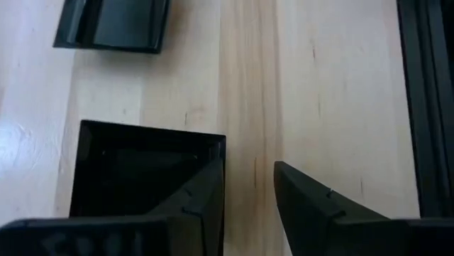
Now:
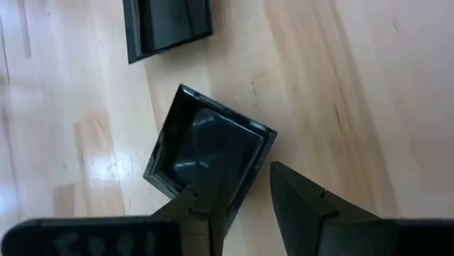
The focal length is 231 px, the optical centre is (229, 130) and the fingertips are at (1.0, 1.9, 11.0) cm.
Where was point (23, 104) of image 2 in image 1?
out of view
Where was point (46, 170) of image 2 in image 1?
out of view
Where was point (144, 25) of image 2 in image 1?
[89, 13]
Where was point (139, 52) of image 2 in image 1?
[72, 39]
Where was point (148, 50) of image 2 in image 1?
[85, 40]
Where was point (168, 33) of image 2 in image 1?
[116, 33]
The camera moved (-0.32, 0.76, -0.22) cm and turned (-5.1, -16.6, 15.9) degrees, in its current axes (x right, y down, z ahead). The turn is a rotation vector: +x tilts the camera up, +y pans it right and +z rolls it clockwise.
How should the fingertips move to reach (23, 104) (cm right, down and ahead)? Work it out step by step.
Same point in image 1: out of view, so can't triangulate
Depth ≈ 22.0 cm
Right of the camera ≈ -19.9 cm
Down from the camera ≈ -2.5 cm
From the fingertips = (right, down, depth) - fingertips = (-19.9, -2.5, 22.0) - (1.0, 1.9, 11.0) = (-20.9, -4.4, 11.0) cm
Between the fingers? no
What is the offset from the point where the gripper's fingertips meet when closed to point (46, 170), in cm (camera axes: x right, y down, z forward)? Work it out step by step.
Same point in image 1: out of view, so can't triangulate
Depth ≈ 20.4 cm
Right of the camera ≈ -16.4 cm
Down from the camera ≈ 3.6 cm
From the fingertips = (right, down, depth) - fingertips = (-16.4, 3.6, 20.4) - (1.0, 1.9, 11.0) = (-17.4, 1.7, 9.4) cm
Between the fingers? no
